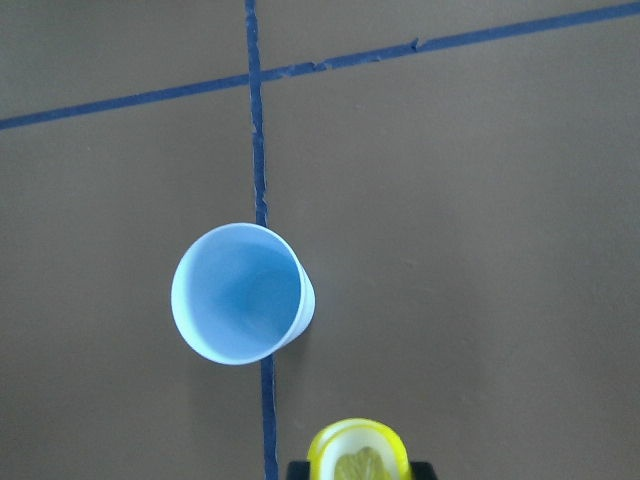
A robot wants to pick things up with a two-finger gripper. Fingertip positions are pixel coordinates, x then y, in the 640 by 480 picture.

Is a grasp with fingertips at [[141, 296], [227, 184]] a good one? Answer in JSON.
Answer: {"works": false, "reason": "misses"}

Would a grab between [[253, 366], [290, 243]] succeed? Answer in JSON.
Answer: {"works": true}

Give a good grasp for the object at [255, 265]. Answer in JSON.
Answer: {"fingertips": [[253, 365], [294, 245]]}

